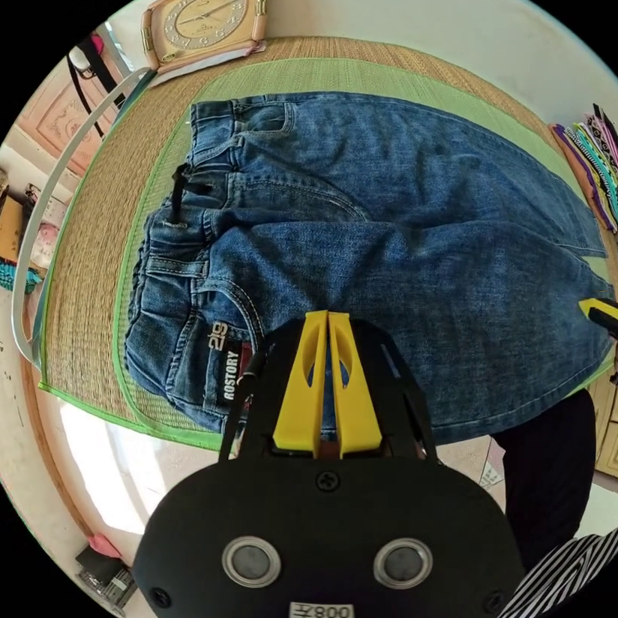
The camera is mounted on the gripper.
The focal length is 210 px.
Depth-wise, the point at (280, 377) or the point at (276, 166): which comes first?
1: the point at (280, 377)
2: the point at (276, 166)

1

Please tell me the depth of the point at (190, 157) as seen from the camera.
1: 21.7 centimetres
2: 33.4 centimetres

1

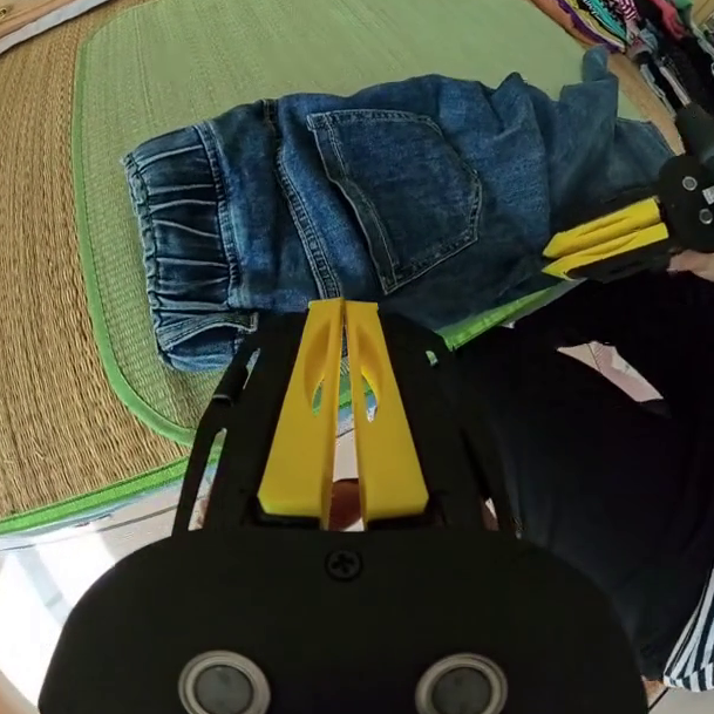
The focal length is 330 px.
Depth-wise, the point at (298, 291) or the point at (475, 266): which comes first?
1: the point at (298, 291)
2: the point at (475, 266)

1

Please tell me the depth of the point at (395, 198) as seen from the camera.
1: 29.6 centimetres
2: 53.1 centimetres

1

